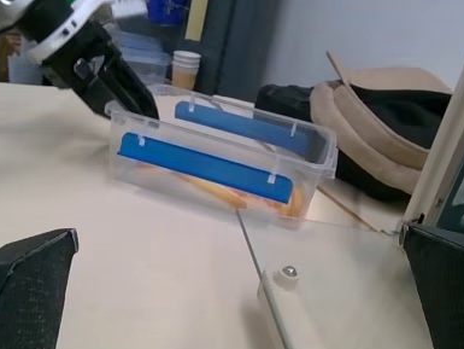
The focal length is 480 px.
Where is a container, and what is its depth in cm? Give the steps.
Position in the image: (223, 153)
Opposite edges: (111, 125), (323, 178)
Span in pixels = √((323 − 111)² + (178 − 125)²) = 219 px
True span ≈ 17.6 cm
Distance from the camera = focal length × true span / span in pixels = 480 × 17.6 / 219 = 38.6 cm
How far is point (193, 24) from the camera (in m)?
1.023
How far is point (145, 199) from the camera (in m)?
0.427
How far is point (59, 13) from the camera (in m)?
0.390
